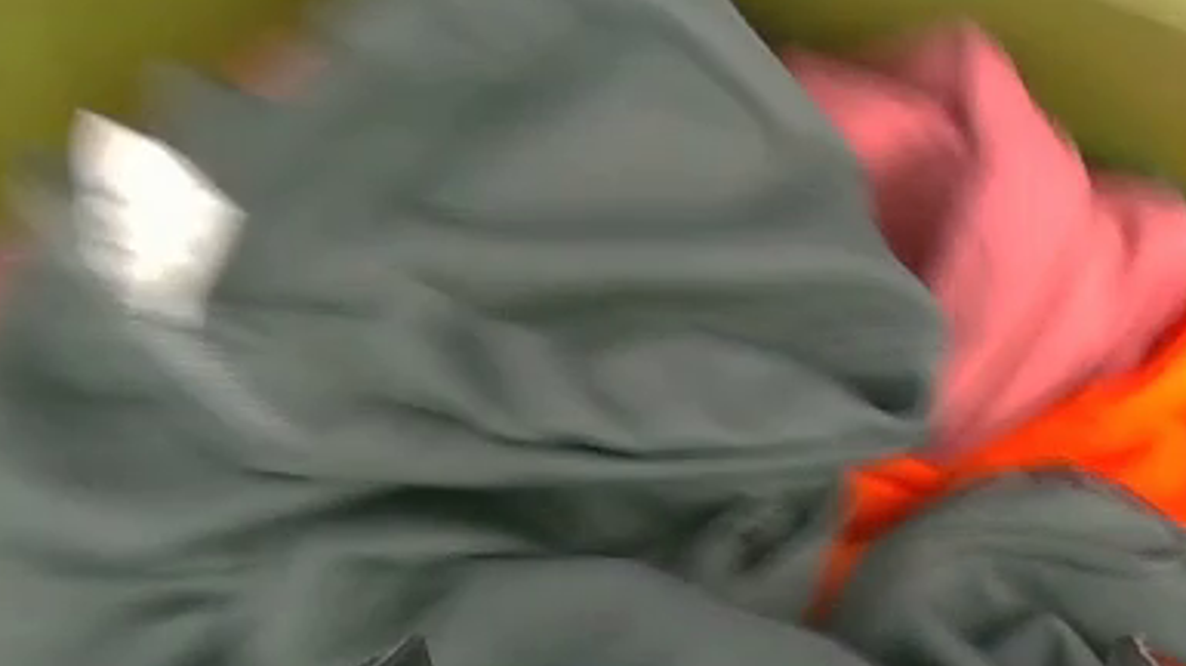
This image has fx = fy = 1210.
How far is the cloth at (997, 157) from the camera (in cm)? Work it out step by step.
Physical size ≈ 7.3 cm
Edges: (950, 28), (1081, 384)
Apparent size = sqrt((1081 - 950)^2 + (384 - 28)^2) = 379 px
Depth = focal length * physical size / apparent size = 1210 * 7.3 / 379 = 23.3 cm
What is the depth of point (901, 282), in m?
0.212
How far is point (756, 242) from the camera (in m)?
0.214
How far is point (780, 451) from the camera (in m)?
0.207
